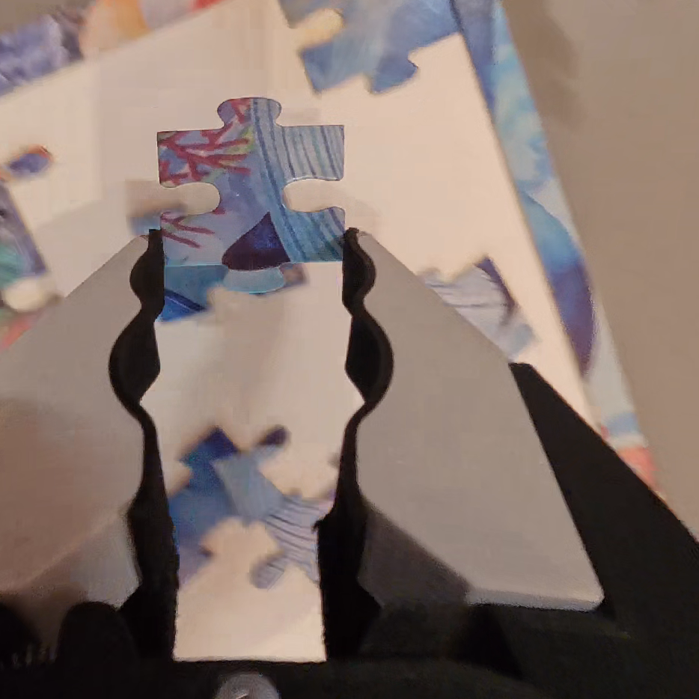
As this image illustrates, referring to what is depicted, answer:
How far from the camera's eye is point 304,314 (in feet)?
0.62

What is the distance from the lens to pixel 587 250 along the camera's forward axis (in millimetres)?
207

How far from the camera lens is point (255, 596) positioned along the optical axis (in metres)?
0.21

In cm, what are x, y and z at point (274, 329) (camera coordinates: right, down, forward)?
(-2.5, -0.7, 18.8)

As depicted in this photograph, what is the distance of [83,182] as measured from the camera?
0.533 feet

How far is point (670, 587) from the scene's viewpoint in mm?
72

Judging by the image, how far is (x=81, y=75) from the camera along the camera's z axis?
0.510 ft

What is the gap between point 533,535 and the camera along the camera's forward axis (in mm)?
74

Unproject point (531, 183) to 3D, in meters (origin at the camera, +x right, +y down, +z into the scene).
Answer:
(0.055, -0.053, 0.197)

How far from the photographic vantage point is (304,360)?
7.59 inches

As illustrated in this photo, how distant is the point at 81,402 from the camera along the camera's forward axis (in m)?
0.08
